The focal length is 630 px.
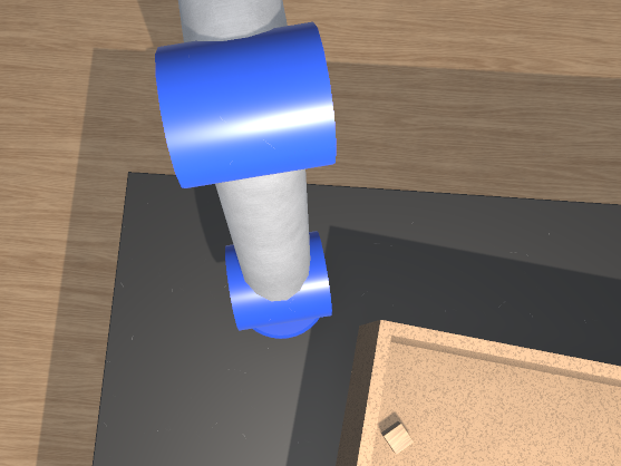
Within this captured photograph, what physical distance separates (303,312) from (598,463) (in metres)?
0.483

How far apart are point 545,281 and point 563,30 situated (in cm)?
136.4

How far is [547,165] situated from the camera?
1.915m

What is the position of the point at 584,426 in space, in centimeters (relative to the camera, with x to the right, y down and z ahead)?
(37.0, 26.2, 87.5)

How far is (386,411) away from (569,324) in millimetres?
285

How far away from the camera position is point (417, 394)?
2.873ft

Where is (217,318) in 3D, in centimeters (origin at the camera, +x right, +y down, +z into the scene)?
(-13.3, 12.1, 88.9)

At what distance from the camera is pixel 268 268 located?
0.597 metres

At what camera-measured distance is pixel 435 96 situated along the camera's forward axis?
1.944 m

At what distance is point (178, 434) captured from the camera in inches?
33.83

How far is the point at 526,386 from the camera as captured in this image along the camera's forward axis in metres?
0.882

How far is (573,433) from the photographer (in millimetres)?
873

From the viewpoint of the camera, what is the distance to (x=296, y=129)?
15.68 inches

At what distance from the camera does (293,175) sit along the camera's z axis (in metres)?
0.476

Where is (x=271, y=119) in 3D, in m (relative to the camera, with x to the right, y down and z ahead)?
(-0.025, -0.071, 0.393)
